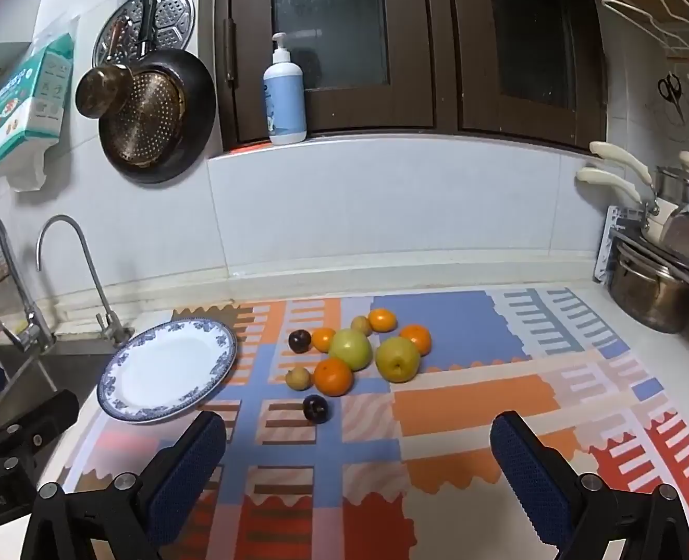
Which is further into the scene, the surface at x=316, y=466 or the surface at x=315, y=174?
The surface at x=315, y=174
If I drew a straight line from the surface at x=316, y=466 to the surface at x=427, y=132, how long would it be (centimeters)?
51.7 cm
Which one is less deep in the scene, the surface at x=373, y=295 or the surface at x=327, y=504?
The surface at x=327, y=504
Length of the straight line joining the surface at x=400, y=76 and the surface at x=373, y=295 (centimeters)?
37.9 cm
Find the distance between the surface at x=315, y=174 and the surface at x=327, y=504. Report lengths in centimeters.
42.7 cm
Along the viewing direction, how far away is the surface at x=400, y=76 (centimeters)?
46.1 cm
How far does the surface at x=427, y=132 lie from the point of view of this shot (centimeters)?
50.2 cm
